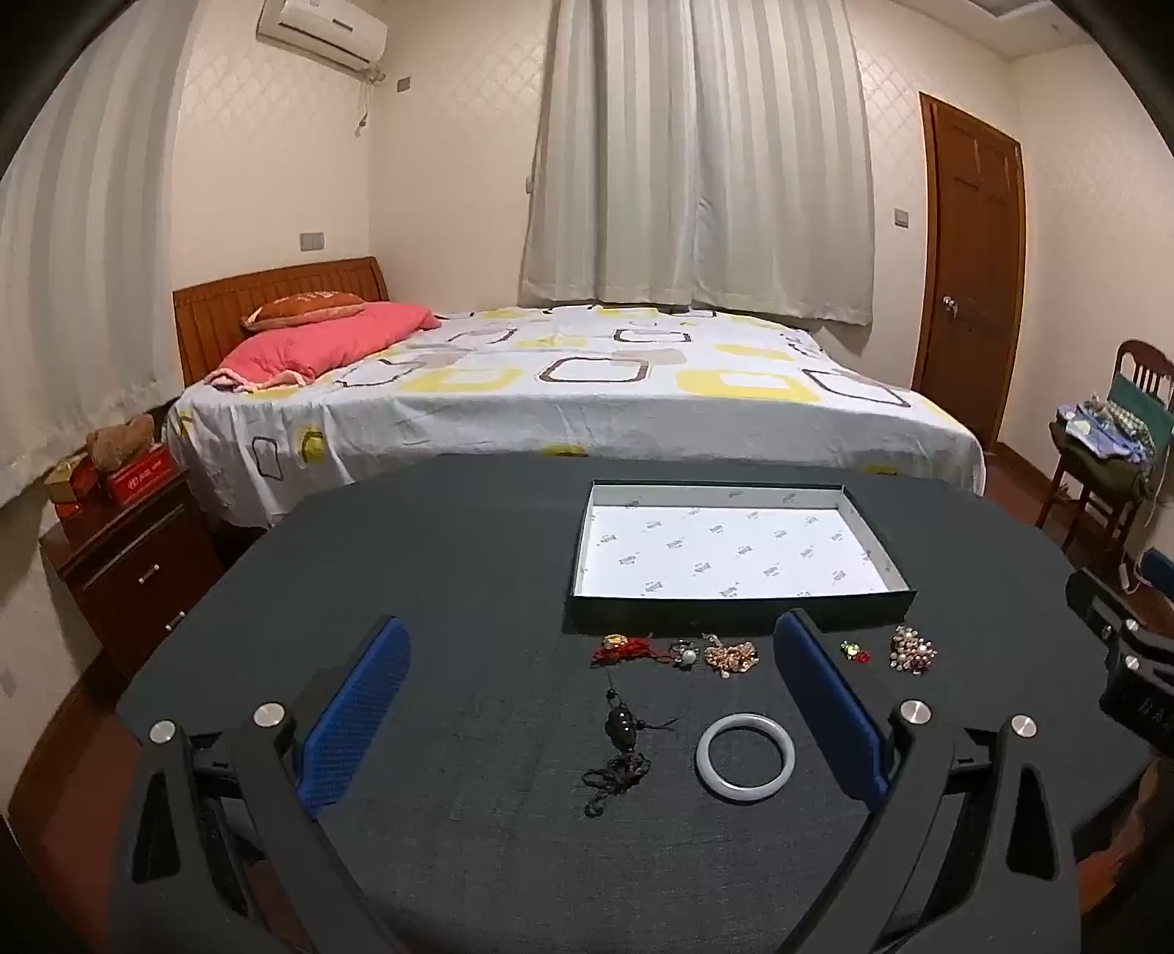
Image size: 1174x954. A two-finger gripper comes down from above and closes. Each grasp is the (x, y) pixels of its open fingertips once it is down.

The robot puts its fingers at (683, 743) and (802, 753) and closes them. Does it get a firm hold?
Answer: Yes

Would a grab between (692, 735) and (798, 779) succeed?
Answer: Yes

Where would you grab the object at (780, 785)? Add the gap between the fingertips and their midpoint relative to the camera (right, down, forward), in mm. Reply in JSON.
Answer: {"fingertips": [[688, 734], [801, 781]], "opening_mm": 90, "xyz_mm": [104, 182, 255]}

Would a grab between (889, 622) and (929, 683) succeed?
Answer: No

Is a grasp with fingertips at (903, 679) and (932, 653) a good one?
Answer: Yes

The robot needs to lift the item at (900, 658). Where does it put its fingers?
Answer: [[880, 651], [939, 660]]

